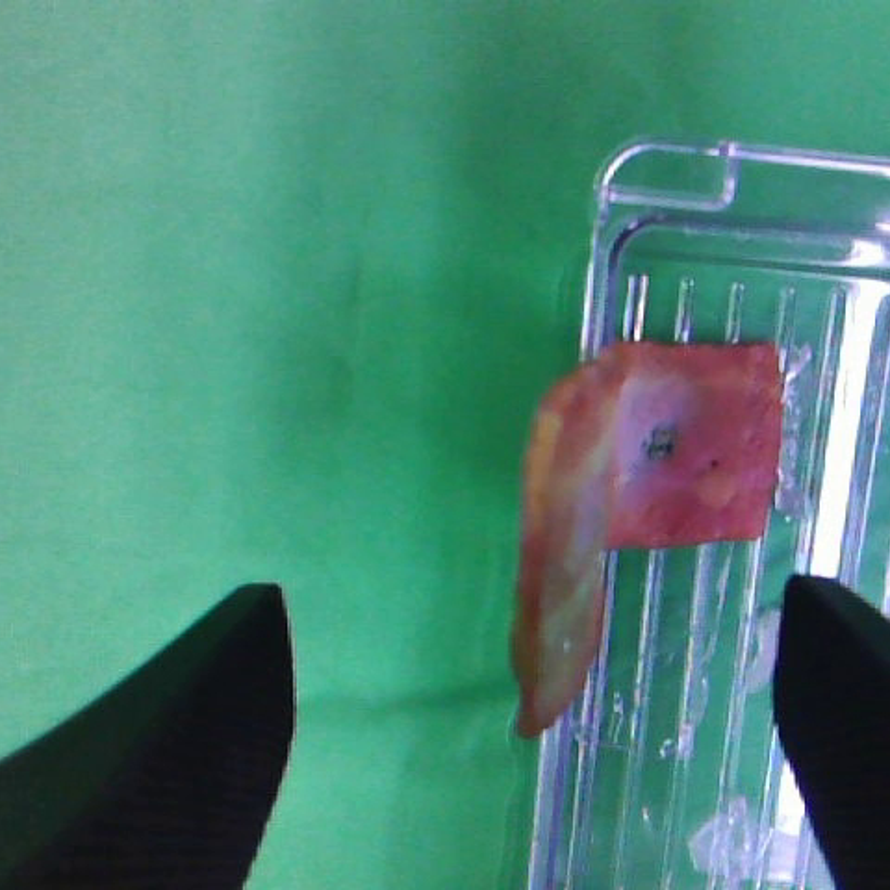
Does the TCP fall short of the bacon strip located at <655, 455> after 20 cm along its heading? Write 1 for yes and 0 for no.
0
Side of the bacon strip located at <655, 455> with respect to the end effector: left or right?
right
